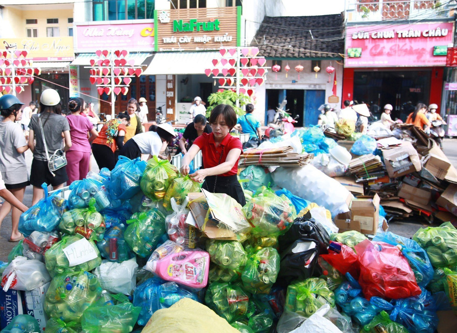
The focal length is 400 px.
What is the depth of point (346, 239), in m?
3.29
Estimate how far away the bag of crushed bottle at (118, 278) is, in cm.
309.2
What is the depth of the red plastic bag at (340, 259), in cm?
301.2
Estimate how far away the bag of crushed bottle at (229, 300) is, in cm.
287.5
